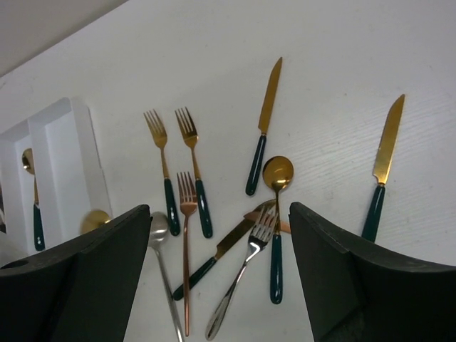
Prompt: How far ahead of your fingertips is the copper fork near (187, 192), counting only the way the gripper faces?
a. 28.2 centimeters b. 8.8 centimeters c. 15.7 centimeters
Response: c

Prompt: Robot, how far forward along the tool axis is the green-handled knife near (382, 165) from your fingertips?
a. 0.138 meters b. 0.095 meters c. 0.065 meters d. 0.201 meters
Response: a

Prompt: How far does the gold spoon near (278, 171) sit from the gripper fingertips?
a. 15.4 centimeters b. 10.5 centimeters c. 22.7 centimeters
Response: c

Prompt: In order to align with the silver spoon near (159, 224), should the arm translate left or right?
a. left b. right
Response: a

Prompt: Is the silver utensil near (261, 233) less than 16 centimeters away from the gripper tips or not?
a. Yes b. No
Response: b

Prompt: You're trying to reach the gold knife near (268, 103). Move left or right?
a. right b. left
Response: a

